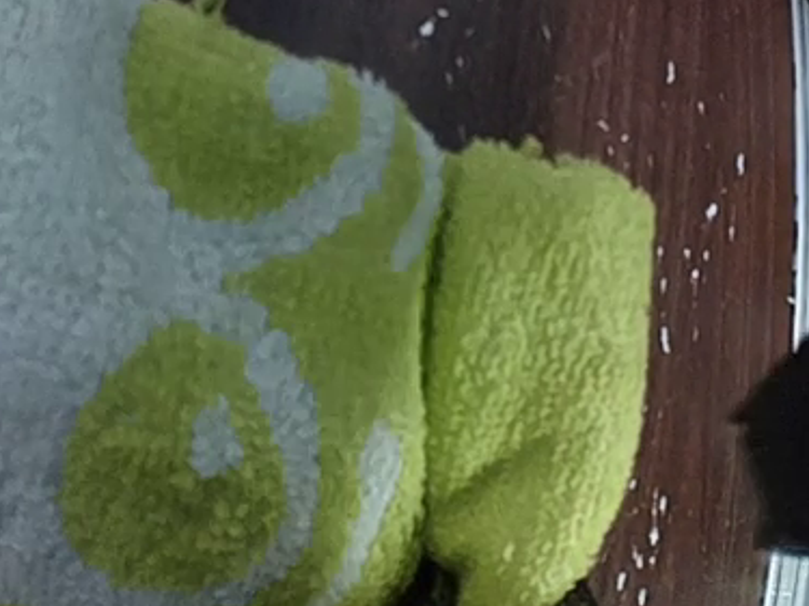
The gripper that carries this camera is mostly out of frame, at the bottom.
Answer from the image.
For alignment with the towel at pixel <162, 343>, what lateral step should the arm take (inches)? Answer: 1.1 in left.
